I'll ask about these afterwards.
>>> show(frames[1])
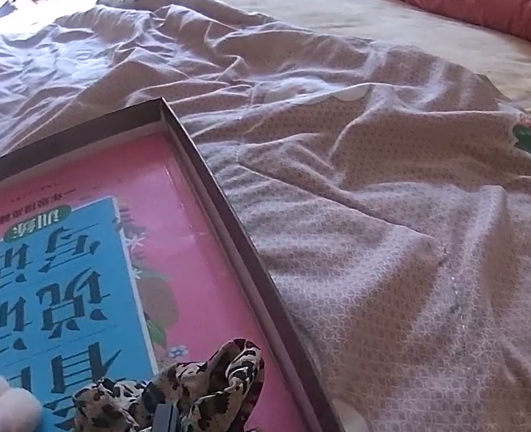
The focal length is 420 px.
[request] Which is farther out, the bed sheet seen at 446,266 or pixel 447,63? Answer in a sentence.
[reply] Between the bed sheet seen at 446,266 and pixel 447,63, the one lying at greater depth is pixel 447,63.
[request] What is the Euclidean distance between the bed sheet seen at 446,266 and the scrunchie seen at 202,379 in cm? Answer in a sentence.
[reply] The straight-line distance between the bed sheet seen at 446,266 and the scrunchie seen at 202,379 is 13.6 cm.
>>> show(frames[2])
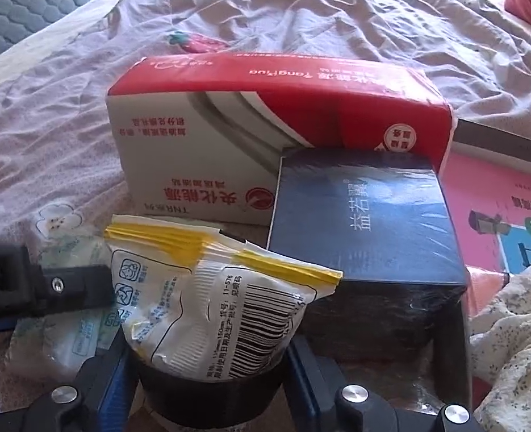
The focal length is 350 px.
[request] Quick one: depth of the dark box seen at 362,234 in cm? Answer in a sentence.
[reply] The camera depth at the dark box seen at 362,234 is 12.6 cm.
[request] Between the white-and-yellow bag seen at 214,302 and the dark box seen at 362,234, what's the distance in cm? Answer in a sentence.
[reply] Taking depth into account, the white-and-yellow bag seen at 214,302 and the dark box seen at 362,234 are 6.4 cm apart.
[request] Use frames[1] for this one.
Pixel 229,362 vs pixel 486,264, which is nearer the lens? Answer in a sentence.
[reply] Of pixel 229,362 and pixel 486,264, the one in front from the camera's view is pixel 229,362.
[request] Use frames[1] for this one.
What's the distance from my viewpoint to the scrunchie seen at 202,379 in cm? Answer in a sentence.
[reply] Seen from the camera, the scrunchie seen at 202,379 lies at a depth of 11.6 cm.
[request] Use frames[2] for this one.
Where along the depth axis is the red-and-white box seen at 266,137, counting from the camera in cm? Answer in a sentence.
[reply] As far as I can tell, the red-and-white box seen at 266,137 is 16.6 cm from the camera.
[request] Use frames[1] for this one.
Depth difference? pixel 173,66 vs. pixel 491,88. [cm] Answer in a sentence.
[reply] Pixel 173,66 is more remote from the camera than pixel 491,88 by 13.3 cm.
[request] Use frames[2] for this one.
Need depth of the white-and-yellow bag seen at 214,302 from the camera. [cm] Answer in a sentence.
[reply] The distance from the camera to the white-and-yellow bag seen at 214,302 is 8.7 cm.
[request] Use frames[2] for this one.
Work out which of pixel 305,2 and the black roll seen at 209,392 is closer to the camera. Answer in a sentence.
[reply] In the depth comparison of pixel 305,2 and the black roll seen at 209,392, the closer one is the black roll seen at 209,392.
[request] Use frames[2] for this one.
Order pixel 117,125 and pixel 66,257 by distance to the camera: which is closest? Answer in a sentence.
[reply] Of pixel 117,125 and pixel 66,257, nearest the camera position is pixel 66,257.
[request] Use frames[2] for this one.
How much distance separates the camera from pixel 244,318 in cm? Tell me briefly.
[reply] Measured from the camera, pixel 244,318 is 8.6 cm away.
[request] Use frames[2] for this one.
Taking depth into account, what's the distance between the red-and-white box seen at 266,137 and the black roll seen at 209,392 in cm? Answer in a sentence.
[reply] Measured in 3D, the distance from the red-and-white box seen at 266,137 to the black roll seen at 209,392 is 11.9 cm.
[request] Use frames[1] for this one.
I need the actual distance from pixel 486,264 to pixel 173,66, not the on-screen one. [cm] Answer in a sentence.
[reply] The real-world distance between pixel 486,264 and pixel 173,66 is approximately 38.1 cm.
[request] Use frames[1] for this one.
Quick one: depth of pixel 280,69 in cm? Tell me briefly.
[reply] Measured from the camera, pixel 280,69 is 40.9 cm away.
